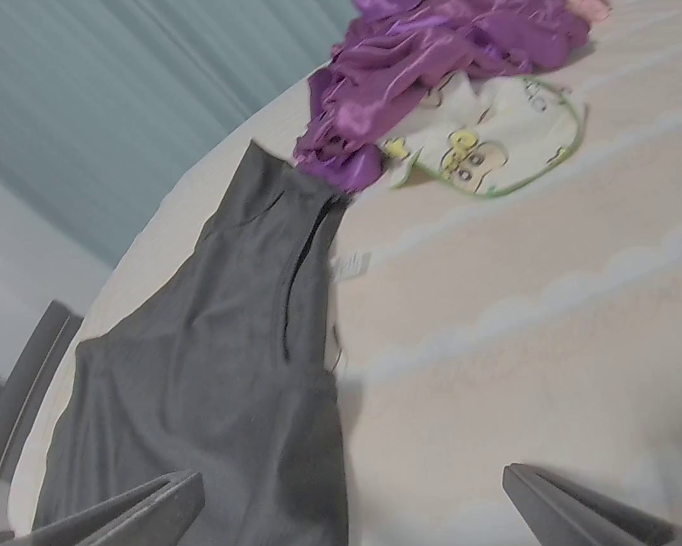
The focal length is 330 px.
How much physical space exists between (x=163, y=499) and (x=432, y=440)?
94mm

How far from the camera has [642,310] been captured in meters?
0.094

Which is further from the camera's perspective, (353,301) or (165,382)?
(165,382)

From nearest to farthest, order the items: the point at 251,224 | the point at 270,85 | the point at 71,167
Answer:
the point at 251,224 → the point at 270,85 → the point at 71,167

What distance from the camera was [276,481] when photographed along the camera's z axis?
5.00 inches

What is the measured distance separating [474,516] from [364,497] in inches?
1.74

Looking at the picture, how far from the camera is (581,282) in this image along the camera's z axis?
117 millimetres

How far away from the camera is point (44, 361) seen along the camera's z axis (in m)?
1.561

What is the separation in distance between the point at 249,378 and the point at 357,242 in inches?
4.52

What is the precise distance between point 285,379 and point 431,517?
4.10 inches

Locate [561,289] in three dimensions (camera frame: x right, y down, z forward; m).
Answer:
(0.091, 0.005, 0.121)

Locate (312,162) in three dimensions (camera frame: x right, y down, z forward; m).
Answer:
(-0.028, -0.107, 0.314)

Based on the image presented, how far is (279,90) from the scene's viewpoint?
143.9cm

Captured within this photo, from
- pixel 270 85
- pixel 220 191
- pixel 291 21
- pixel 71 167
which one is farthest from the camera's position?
pixel 71 167

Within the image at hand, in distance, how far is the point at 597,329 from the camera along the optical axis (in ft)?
0.334

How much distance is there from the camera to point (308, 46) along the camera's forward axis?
4.287ft

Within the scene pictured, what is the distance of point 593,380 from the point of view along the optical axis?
92mm

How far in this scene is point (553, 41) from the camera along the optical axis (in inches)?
8.07

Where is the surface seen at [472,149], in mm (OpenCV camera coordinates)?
(80, -77, 191)

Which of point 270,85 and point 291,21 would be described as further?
point 270,85

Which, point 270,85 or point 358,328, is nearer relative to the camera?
point 358,328

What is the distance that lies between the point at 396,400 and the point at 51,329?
2.464m
